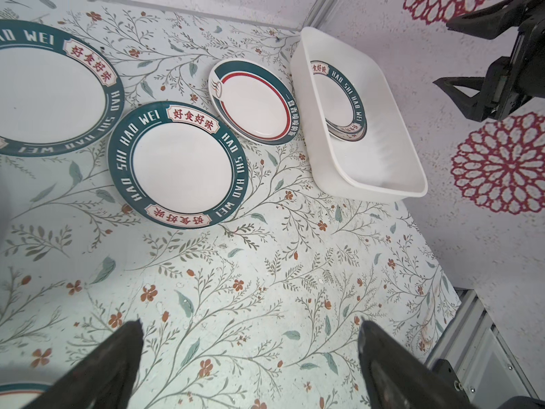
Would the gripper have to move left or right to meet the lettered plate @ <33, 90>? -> left
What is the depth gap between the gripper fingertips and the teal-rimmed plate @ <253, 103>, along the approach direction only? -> about 15 inches
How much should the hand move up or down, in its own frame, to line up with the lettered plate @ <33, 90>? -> 3 inches up
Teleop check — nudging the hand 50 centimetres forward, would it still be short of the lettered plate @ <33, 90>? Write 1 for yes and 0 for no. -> 0
